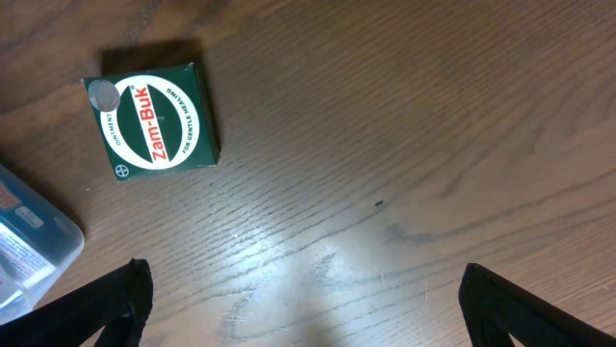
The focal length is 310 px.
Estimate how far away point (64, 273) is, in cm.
23.6
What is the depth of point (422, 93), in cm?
22.3
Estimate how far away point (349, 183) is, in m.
0.240
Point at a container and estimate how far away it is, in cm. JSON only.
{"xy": [41, 236], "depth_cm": 20.2}
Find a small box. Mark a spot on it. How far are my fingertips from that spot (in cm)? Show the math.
Where the fingertips would meet: pixel (304, 287), depth ≈ 9.5 cm
Small box: pixel (157, 131), depth ≈ 18.1 cm
Forward = object depth − fingertip depth = 18.1 − 9.5 = 8.6 cm
Right of the fingertips ≈ -8.6 cm
Down from the fingertips ≈ -5.8 cm
Distance = √(forward² + right² + down²) = √(8.6² + (-8.6)² + (-5.8)²) = 13.5 cm
